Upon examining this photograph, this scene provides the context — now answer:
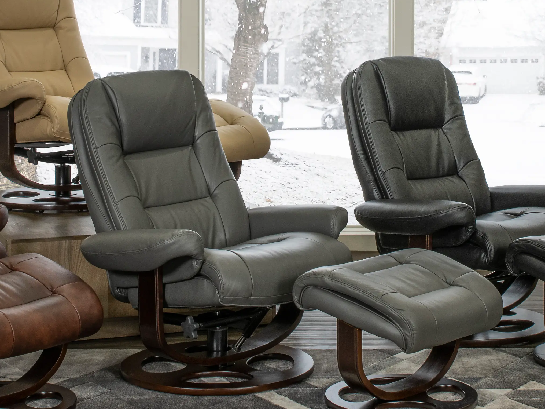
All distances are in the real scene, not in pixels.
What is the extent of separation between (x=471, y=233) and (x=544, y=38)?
218cm

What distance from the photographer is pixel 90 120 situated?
3.05m

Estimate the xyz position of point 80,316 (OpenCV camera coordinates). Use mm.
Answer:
(-541, 315, 2688)

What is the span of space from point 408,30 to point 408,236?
187 cm

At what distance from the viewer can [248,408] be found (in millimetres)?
2772

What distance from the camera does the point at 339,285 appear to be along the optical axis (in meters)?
2.65

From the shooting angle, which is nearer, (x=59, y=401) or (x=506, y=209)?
(x=59, y=401)

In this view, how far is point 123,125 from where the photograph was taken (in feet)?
10.2

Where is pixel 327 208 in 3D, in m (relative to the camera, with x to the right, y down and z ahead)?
(0.18, 0.01, 3.26)

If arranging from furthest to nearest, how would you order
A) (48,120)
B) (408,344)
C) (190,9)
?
1. (190,9)
2. (48,120)
3. (408,344)

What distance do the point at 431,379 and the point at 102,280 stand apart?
52.6 inches

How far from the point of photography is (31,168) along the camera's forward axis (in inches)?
199

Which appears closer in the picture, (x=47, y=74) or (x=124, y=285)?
(x=124, y=285)

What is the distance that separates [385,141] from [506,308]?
2.46ft

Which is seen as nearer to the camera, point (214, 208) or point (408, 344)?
point (408, 344)

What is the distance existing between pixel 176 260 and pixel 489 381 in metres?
1.06

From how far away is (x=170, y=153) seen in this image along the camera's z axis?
328 centimetres

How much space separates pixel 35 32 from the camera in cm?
425

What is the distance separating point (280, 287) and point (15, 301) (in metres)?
0.76

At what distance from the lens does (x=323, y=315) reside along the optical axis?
12.9 feet

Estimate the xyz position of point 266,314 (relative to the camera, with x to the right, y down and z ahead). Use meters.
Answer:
(-0.02, 0.40, 3.55)

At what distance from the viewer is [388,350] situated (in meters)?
3.38

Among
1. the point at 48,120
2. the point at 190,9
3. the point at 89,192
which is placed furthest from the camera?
the point at 190,9
